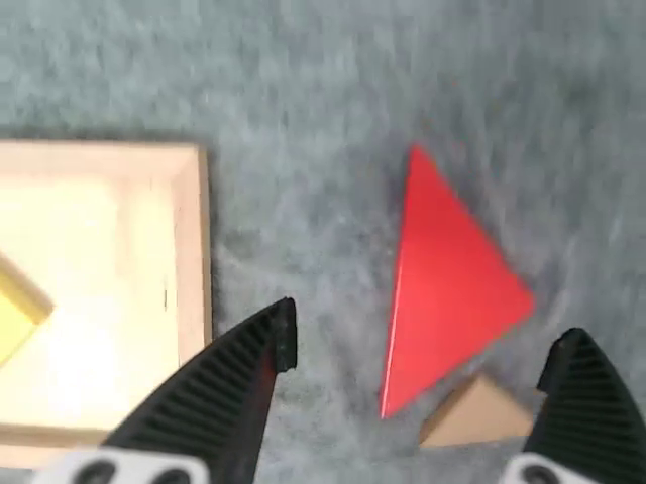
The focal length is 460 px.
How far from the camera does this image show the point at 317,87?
0.512 ft

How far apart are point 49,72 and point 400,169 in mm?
128

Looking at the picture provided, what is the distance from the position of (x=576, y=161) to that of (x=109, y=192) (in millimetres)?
162

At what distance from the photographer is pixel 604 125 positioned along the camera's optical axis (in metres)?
0.151

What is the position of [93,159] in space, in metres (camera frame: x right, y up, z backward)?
(-0.078, 0.027, -0.159)

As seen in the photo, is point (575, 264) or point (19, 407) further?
point (19, 407)

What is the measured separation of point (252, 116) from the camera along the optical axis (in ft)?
0.523

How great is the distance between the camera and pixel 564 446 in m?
0.079

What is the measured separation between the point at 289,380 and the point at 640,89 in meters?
0.157

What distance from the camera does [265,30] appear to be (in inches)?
6.05

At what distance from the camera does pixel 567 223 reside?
0.157m

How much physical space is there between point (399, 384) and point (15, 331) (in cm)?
14.2

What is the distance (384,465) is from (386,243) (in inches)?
3.43

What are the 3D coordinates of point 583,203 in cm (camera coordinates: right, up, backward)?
(9.0, 1.1, -15.5)

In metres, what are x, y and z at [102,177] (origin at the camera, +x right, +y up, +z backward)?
(-0.077, 0.021, -0.165)

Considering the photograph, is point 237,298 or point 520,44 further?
point 237,298

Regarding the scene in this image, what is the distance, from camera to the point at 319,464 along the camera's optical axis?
0.590 feet

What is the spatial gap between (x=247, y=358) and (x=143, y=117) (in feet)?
0.338

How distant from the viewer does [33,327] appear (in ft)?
0.560

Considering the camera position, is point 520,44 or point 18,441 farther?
point 18,441

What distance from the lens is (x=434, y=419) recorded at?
6.72 inches
